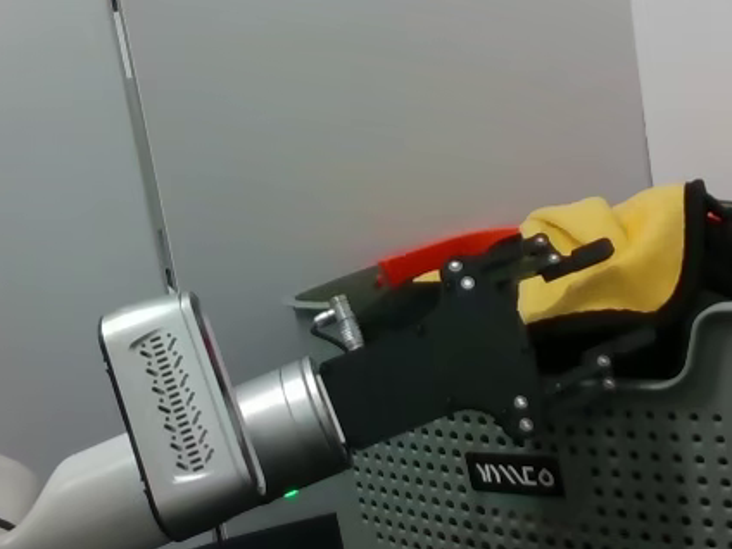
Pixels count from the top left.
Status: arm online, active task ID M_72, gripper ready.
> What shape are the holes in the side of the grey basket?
Small and round
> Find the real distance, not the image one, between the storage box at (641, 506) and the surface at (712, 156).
roughly 36.1 cm
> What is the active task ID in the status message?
M_72
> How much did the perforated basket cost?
The photo doesn't show its price, so I can't tell.
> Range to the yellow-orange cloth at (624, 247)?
roughly 52.5 cm
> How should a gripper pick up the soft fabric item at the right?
Pinch a fold and lift gently
